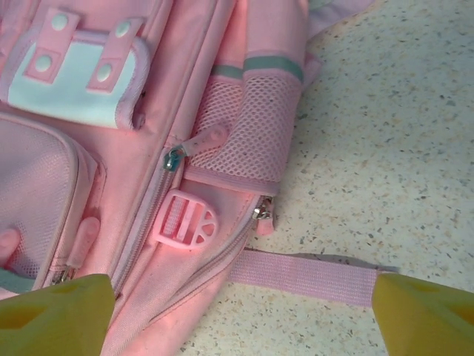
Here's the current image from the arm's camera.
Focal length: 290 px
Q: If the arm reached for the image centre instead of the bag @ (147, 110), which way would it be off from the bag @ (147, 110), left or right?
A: right
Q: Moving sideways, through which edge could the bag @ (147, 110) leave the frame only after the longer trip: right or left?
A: right
